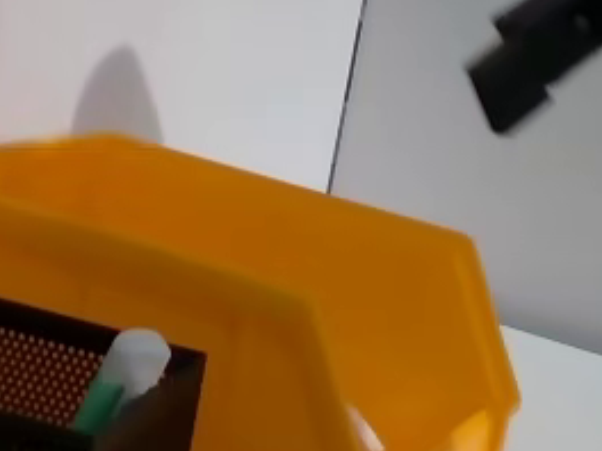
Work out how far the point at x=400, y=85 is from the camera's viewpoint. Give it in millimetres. 889 mm
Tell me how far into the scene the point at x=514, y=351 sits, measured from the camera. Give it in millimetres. 829 mm
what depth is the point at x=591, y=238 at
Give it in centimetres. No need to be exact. 86 cm
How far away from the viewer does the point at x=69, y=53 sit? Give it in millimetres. 621 mm
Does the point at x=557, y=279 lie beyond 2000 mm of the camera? no
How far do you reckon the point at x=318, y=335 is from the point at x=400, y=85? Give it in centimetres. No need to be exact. 47 cm
